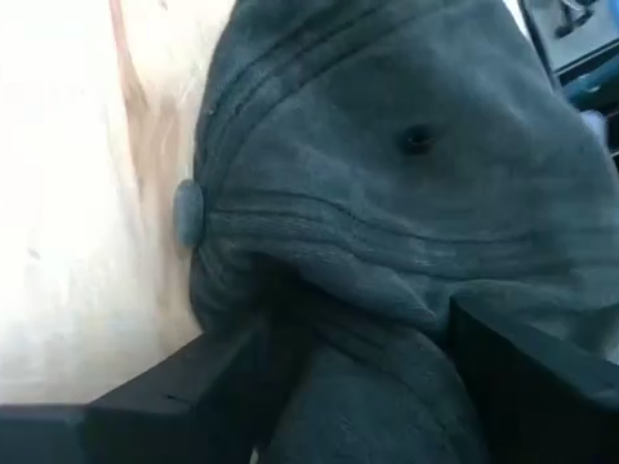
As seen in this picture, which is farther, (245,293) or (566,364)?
(245,293)

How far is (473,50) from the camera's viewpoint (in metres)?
0.096

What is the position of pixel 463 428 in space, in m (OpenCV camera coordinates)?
(0.030, 0.038, 0.079)

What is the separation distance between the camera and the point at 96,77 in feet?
0.333

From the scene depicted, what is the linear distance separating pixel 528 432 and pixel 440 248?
0.038 m

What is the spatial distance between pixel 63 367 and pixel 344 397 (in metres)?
0.057

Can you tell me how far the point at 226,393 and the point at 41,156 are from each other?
0.065 m

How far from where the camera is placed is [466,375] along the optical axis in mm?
93

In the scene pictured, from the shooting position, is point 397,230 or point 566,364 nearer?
point 566,364

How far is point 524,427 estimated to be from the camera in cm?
7.3

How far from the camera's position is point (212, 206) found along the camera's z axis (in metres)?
0.091

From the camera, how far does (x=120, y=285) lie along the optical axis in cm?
9.3

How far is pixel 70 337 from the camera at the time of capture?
0.281 ft

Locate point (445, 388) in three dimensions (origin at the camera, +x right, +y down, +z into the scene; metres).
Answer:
(0.027, 0.031, 0.080)

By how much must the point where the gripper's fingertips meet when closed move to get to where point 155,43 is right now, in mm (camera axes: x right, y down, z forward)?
(-53, -71, 3)

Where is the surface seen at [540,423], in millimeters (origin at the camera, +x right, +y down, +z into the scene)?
(39, 32, 68)

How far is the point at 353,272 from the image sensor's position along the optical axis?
0.081m

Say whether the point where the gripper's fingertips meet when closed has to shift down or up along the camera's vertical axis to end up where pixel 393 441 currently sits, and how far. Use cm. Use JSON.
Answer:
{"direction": "down", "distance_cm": 1.9}

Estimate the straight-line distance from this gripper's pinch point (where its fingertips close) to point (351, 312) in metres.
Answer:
0.024

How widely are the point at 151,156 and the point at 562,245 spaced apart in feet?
0.340

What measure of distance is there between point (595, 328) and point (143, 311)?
10.9cm

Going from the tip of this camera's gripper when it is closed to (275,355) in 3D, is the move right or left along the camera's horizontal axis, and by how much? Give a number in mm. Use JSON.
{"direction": "left", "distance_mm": 19}

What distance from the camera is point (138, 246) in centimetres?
9.7

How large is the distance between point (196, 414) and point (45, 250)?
0.053 metres
